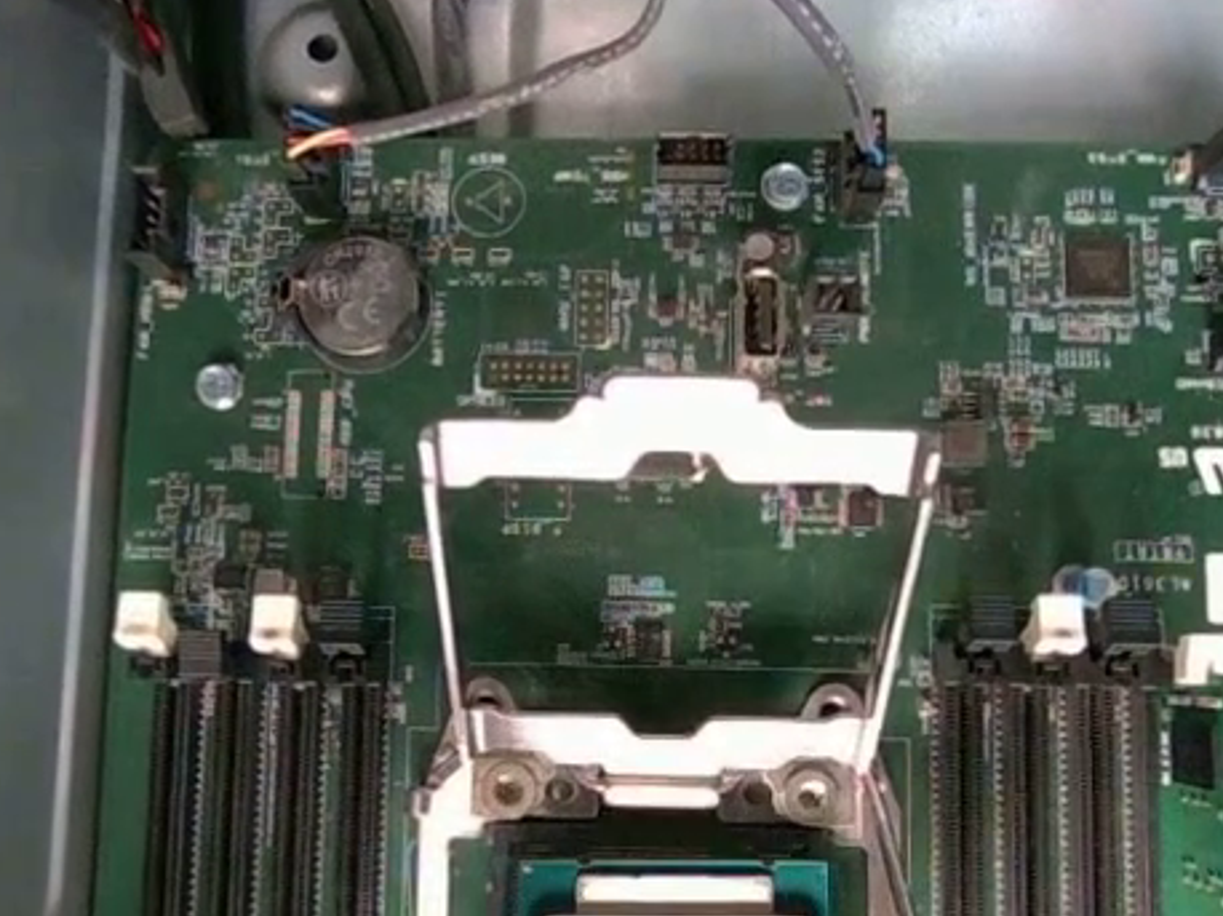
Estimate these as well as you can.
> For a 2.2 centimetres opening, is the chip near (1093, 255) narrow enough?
Yes
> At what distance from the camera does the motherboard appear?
16.0 centimetres
